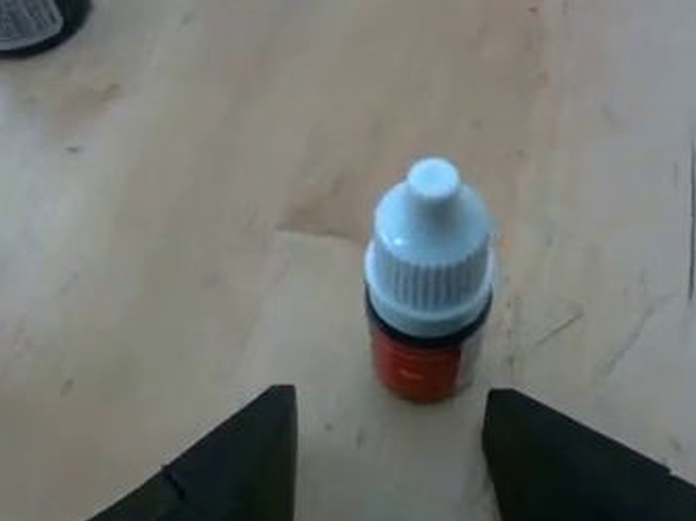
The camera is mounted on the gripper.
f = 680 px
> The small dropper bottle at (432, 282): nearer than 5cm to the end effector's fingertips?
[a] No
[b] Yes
[b] Yes
